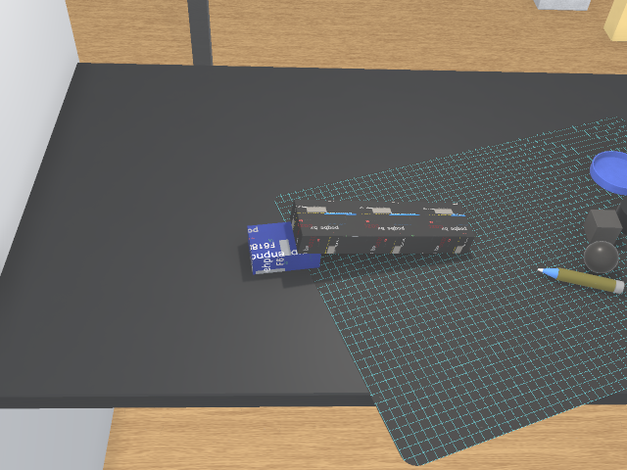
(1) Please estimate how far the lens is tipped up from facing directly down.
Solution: 43 degrees
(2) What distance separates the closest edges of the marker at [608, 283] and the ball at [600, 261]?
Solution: 7 mm
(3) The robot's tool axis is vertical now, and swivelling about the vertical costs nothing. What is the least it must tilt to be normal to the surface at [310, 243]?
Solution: 90 degrees
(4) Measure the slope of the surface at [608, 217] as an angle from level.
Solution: 0 degrees
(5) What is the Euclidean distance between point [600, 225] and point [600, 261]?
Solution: 64 mm
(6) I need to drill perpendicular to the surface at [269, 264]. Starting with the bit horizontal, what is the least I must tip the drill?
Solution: 0 degrees
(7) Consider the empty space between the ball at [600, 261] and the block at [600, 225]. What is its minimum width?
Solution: 22 mm
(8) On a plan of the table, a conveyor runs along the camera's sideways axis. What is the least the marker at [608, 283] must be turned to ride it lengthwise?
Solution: 14 degrees
